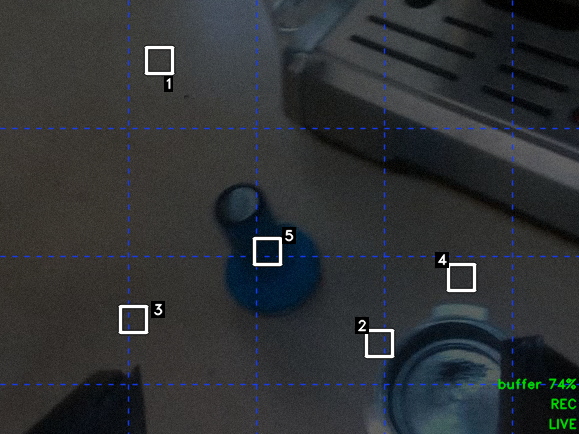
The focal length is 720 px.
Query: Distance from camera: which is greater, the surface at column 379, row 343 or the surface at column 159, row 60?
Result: surface at column 159, row 60
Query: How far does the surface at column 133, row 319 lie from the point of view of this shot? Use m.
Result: 0.395
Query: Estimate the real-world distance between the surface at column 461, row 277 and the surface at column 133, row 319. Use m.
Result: 0.176
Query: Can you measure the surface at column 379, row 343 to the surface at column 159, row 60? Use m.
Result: 0.262
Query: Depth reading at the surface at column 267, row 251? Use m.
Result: 0.347
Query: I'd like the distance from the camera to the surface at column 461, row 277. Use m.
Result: 0.360
